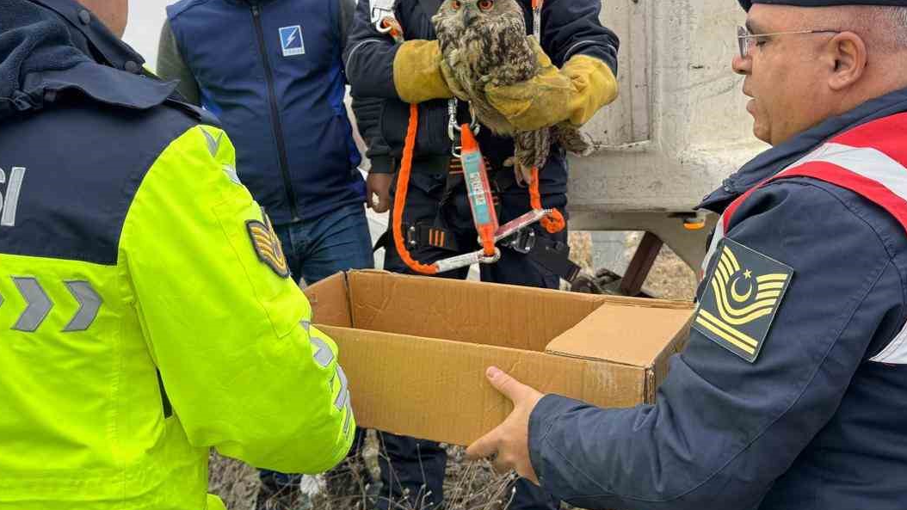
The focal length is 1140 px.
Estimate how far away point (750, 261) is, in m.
1.40
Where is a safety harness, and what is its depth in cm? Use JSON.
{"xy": [469, 130], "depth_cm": 242.1}
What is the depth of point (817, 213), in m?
1.36
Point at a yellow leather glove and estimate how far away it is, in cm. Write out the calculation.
Pixel: (556, 93)
Endpoints: (492, 107), (613, 79)
Size in pixels = sqrt((613 - 492)**2 + (107 - 79)**2) = 124 px
Real size ~ 25.0 cm
Depth = focal length * real size / size in pixels = 1140 * 25.0 / 124 = 229.8 cm
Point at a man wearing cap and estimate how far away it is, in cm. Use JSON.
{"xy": [418, 81], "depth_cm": 237.7}
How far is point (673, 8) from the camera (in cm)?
279.0
